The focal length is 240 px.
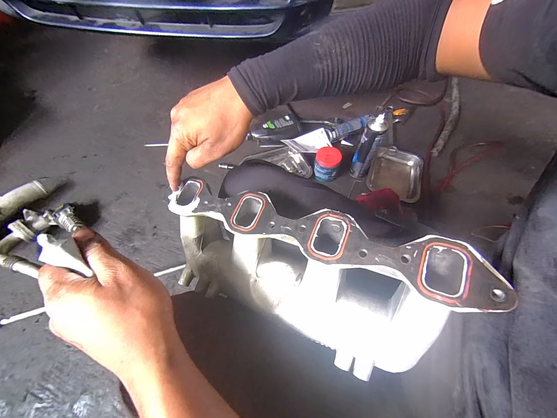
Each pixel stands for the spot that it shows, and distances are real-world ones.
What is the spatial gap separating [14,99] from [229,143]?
1.50 metres

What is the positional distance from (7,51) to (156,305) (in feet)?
5.47

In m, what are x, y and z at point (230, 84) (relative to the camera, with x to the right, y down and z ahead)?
(-0.056, -0.146, 0.278)

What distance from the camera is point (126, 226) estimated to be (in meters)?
0.82

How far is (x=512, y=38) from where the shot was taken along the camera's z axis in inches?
8.25

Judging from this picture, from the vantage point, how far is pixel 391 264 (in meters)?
0.22

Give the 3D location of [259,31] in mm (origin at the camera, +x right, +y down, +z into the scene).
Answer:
(-50, -468, 624)

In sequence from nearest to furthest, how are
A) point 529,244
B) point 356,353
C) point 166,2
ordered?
point 529,244 → point 356,353 → point 166,2

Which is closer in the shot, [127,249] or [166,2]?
[166,2]

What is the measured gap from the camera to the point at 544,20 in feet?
0.62

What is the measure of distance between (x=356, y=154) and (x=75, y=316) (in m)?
0.85

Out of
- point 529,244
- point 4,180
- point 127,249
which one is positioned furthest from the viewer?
point 4,180

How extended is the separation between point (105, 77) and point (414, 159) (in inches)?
61.25

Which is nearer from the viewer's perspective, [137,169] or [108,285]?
[108,285]

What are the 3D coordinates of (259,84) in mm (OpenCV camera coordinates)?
(-22, -145, 274)

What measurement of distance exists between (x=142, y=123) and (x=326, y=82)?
1.08 m

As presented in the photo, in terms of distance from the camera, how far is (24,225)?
727mm

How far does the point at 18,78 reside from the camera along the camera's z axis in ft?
3.71

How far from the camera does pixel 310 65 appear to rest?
277 mm

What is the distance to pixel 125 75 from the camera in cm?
124.4

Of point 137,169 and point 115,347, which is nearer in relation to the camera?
point 115,347

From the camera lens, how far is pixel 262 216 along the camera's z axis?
0.948ft

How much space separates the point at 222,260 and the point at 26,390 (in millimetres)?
719
